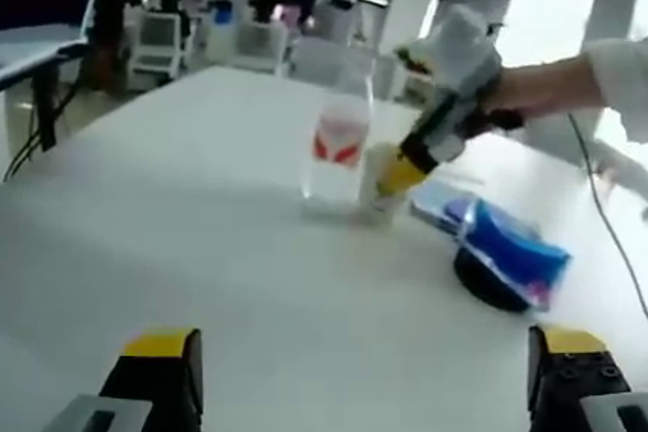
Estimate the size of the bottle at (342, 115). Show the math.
Physical span: about 18.0 cm
Endpoints: (327, 212), (353, 48)
Apparent span = sqrt((353 - 327)^2 + (212 - 48)^2) = 166 px
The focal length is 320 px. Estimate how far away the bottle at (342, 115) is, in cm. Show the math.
Depth = focal length * physical span / apparent span = 320 * 18.0 / 166 = 34.7 cm
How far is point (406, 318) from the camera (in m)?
0.254
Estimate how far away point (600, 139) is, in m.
2.188
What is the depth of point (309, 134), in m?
0.587
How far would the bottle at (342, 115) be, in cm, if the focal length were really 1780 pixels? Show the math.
Depth = focal length * physical span / apparent span = 1780 * 18.0 / 166 = 193.0 cm
